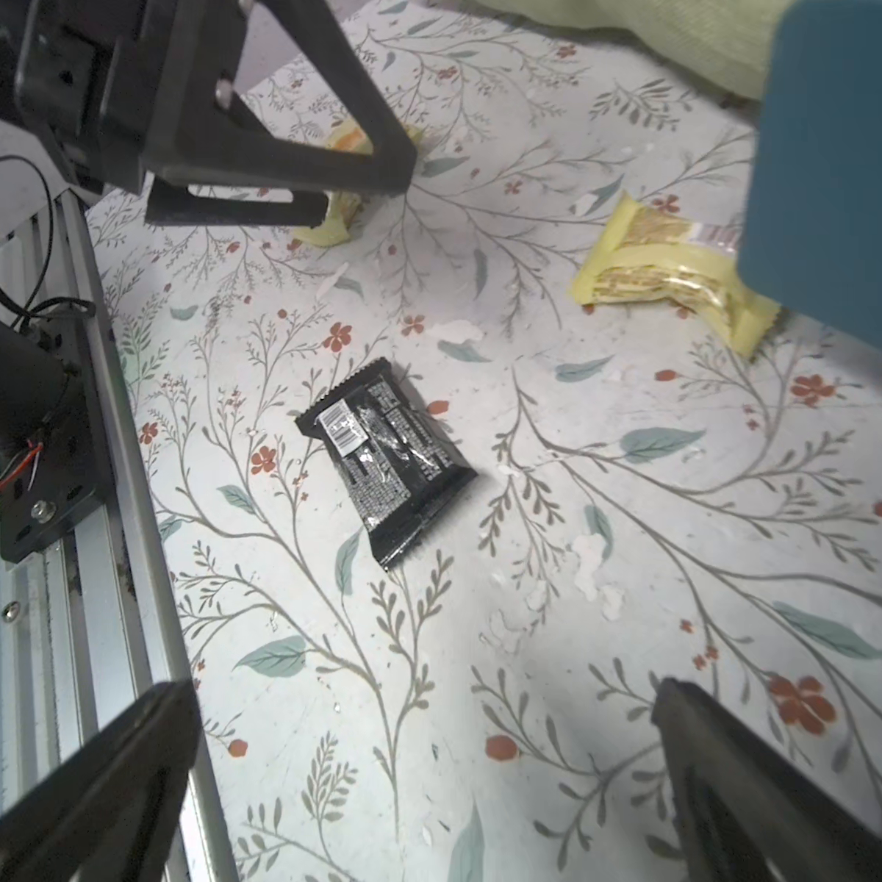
Q: how far to the black cookie packet from the fingertips
Report lengths in m.
A: 0.126 metres.
